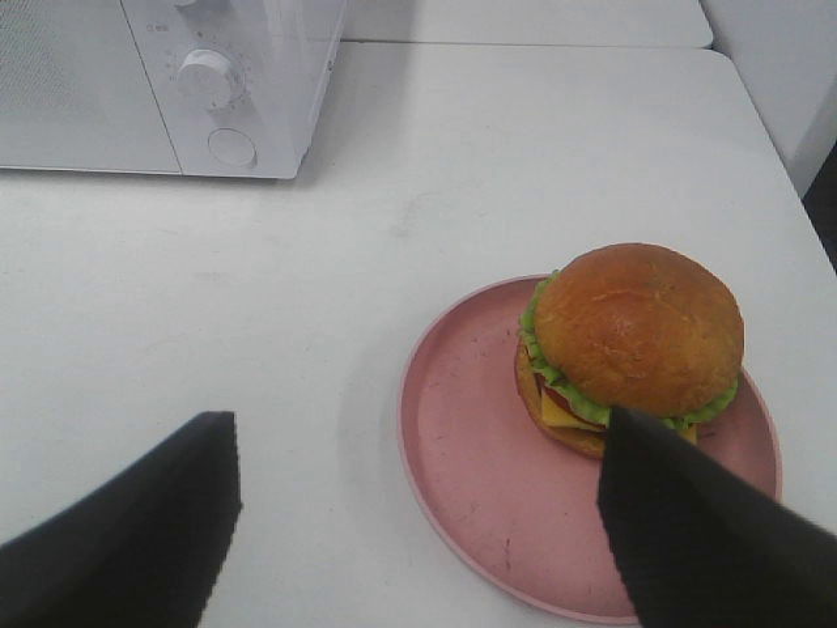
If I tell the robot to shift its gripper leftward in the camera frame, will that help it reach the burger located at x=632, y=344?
no
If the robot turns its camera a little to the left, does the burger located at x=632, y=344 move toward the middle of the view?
no
